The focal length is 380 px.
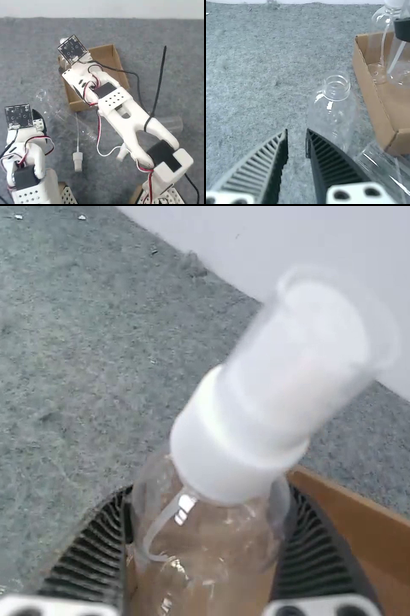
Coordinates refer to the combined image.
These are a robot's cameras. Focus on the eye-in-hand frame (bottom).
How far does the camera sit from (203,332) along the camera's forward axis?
435 mm

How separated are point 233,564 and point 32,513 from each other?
0.221 m

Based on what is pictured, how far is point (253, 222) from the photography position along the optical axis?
0.444 m

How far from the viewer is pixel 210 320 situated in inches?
17.65

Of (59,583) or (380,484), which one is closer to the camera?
(59,583)

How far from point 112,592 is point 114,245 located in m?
0.497

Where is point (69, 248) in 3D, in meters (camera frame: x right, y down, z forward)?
(-0.166, -0.200, 0.484)

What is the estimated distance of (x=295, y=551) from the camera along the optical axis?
9.9cm

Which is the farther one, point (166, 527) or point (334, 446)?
point (334, 446)

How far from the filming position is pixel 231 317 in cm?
45.7

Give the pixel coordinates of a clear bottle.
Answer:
(199,547)

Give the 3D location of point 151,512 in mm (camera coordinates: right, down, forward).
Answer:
(-14, 27, 104)

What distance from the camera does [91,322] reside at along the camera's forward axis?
1.357 feet

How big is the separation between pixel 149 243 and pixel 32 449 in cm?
32.9

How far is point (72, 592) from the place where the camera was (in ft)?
0.276

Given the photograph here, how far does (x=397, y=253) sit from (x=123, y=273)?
304mm

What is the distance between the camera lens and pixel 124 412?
13.83 inches
